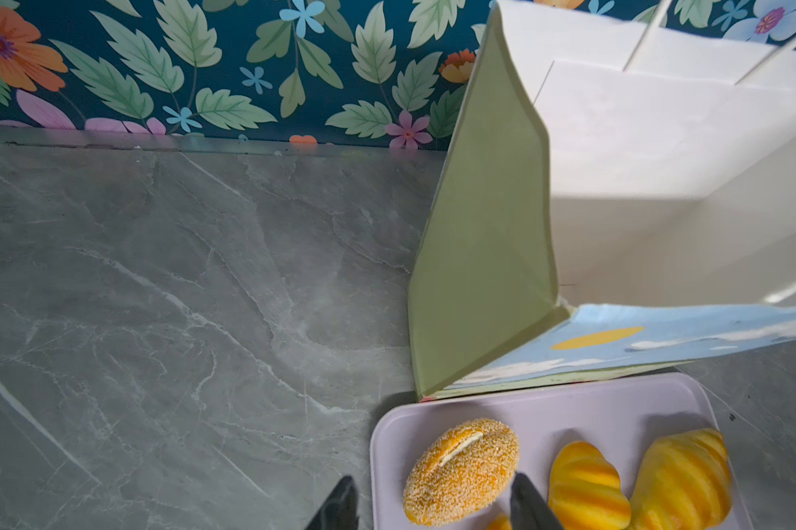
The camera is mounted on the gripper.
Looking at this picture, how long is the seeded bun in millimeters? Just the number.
109
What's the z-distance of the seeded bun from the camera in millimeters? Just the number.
269
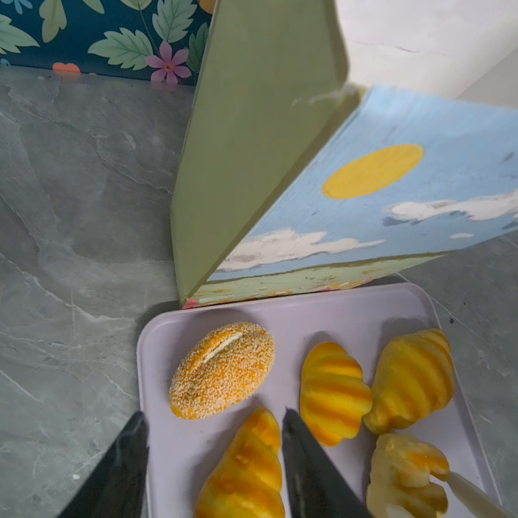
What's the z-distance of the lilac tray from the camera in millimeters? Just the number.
354
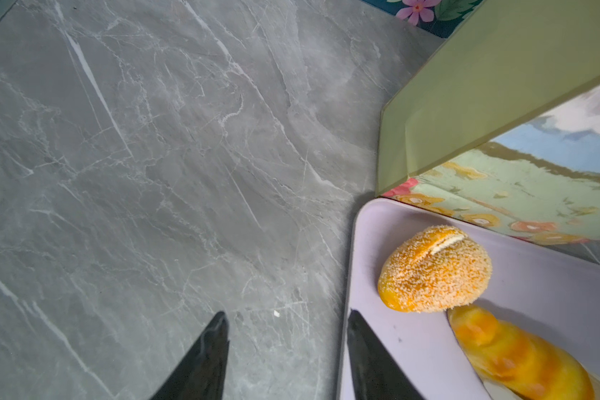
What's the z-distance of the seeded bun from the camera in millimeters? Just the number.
193
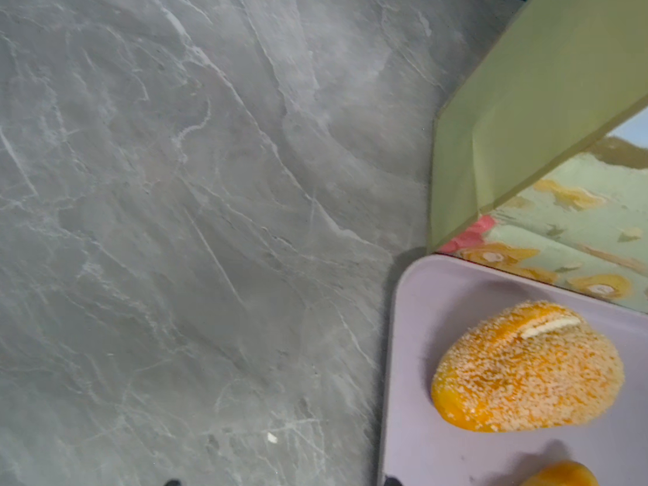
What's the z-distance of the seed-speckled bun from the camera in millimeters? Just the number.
193
